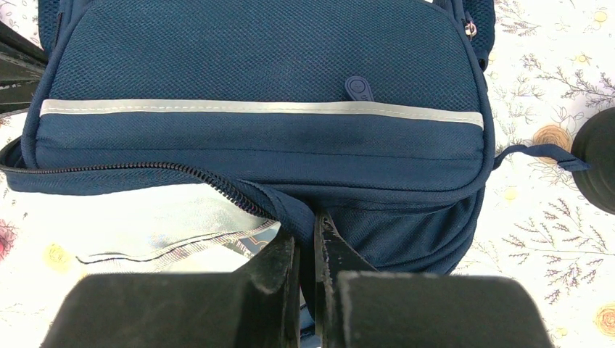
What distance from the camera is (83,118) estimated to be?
0.141m

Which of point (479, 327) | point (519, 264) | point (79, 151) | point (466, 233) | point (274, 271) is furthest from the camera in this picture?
point (519, 264)

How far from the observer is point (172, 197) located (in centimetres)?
12.8

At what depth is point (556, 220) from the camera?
31.1cm

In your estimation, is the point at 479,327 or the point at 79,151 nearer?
the point at 479,327

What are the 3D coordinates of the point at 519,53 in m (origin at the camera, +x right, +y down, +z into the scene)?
(0.214, -0.127, 0.318)

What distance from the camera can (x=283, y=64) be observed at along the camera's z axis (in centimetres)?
15.1

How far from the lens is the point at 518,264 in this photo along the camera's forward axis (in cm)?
31.1

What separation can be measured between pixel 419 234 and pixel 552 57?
0.946 ft

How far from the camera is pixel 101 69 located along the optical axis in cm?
14.8

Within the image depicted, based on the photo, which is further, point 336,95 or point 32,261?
point 32,261

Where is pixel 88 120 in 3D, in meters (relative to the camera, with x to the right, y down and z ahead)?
(-0.101, -0.026, 0.141)

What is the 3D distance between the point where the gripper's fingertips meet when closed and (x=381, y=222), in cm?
3.5

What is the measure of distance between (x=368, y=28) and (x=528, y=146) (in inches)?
9.92

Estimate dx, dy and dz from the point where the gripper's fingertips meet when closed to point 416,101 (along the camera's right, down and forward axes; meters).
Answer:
(0.051, -0.055, 0.000)

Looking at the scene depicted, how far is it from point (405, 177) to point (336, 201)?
33 mm

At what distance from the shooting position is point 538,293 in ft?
1.015

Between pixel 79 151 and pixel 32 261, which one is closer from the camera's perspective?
pixel 79 151

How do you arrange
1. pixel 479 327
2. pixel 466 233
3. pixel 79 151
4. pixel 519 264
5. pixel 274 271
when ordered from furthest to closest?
pixel 519 264 > pixel 466 233 > pixel 79 151 > pixel 274 271 > pixel 479 327

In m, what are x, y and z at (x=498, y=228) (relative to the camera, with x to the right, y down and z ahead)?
(0.189, 0.051, 0.313)

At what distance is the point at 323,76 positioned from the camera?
0.149m

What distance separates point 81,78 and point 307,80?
0.107 m

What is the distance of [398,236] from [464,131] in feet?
0.199

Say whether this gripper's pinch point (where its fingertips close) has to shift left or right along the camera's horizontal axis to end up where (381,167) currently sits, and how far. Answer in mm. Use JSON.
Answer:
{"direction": "right", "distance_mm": 33}

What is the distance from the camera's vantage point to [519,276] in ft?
1.019

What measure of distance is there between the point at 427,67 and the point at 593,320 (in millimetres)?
332

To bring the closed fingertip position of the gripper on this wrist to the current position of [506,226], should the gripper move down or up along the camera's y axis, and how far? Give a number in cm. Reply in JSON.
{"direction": "down", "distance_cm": 3.1}
